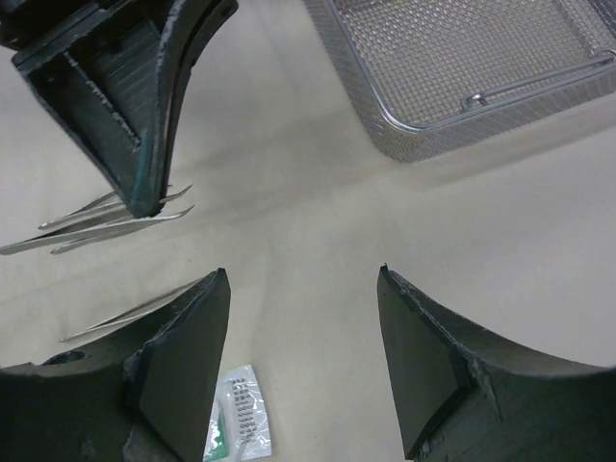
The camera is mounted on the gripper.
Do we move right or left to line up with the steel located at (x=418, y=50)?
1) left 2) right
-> 2
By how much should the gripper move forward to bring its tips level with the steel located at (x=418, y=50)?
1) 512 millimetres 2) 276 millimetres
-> 2
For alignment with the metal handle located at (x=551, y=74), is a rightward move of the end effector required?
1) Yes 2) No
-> 1
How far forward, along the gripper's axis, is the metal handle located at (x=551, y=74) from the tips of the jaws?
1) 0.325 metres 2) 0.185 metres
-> 2
